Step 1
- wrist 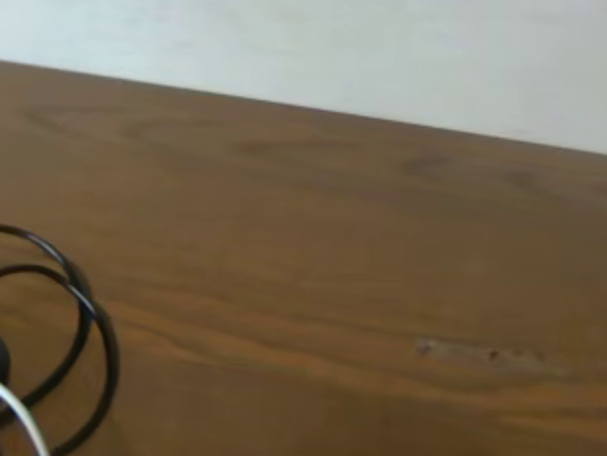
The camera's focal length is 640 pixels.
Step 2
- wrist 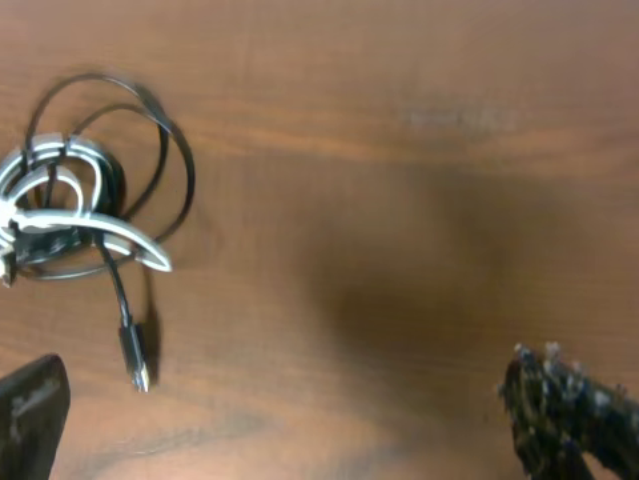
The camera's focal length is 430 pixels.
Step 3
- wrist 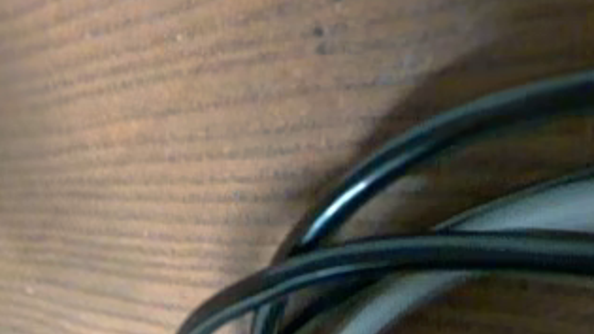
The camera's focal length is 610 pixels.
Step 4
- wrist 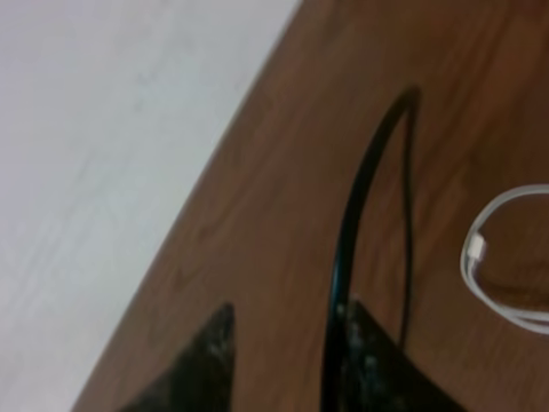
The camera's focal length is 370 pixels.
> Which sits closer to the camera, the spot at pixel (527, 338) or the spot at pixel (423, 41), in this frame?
The spot at pixel (527, 338) is closer to the camera.
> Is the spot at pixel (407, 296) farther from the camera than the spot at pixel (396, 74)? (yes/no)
No.
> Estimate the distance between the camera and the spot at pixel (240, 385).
Its depth is about 41.2 centimetres.
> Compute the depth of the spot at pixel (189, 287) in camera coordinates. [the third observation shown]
I'd estimate 11.6 centimetres.
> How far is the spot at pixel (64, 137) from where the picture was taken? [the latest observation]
43.5 centimetres.
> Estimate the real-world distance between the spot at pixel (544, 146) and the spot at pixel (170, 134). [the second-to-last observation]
Looks like 6.2 centimetres.
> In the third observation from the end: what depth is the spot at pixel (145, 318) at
It's about 26.6 centimetres away.
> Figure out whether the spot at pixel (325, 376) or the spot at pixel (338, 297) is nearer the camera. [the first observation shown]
Going with the spot at pixel (325, 376).
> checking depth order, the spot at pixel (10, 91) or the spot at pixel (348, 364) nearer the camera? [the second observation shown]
The spot at pixel (348, 364) is closer.
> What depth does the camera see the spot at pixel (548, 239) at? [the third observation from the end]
The depth is 28.9 centimetres.
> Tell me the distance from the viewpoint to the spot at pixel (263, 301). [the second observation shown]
Looks like 27.0 centimetres.
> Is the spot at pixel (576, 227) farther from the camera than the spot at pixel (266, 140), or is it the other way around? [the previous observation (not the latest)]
The more distant is the spot at pixel (266, 140).
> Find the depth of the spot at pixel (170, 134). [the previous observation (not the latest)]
Estimated at 10.7 centimetres.
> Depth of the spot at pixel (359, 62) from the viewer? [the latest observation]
42.6 centimetres, roughly.
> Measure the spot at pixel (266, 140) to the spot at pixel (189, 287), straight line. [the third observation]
Straight line: 3.9 centimetres.
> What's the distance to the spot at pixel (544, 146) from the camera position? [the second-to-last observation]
It's about 7.0 centimetres away.
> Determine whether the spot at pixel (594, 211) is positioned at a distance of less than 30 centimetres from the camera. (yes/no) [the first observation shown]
No.
